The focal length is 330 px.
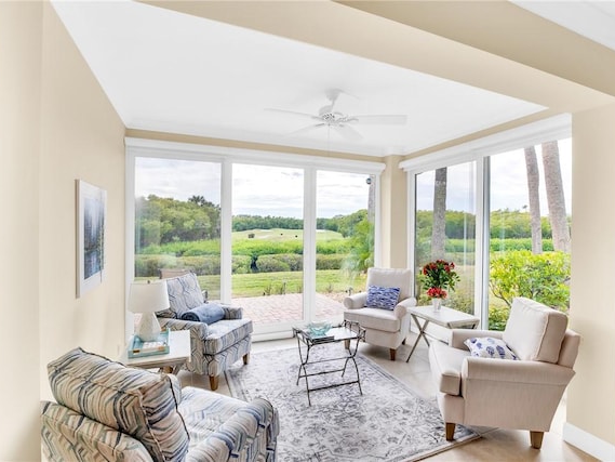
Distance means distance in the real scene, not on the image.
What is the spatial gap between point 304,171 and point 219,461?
151 inches

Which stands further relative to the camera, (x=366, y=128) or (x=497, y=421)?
(x=366, y=128)

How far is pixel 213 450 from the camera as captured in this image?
4.64 feet

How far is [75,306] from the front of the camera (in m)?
2.12

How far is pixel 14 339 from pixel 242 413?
101cm

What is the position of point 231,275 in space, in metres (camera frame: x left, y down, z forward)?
(0.99, 0.58, 4.33)

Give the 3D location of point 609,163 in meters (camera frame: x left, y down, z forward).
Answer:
(-1.98, -0.44, 2.10)

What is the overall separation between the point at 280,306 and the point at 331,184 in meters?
1.94

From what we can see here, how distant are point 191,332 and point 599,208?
3346mm

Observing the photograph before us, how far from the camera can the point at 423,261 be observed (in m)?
4.76

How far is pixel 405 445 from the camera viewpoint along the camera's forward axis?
2.26 metres

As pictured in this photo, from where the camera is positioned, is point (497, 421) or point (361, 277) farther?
point (361, 277)

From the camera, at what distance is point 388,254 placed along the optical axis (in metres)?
4.99

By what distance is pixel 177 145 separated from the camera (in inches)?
154

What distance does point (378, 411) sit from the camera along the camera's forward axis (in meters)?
2.67

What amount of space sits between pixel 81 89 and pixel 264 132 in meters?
2.28

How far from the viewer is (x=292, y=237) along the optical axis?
4.69 metres

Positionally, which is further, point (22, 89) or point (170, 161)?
point (170, 161)

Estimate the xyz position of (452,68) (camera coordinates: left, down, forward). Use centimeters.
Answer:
(-80, -89, 178)

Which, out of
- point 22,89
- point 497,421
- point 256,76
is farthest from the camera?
point 256,76

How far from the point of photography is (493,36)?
159 centimetres

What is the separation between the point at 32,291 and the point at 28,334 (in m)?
0.15

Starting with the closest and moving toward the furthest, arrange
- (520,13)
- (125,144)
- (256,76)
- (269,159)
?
(520,13) < (256,76) < (125,144) < (269,159)
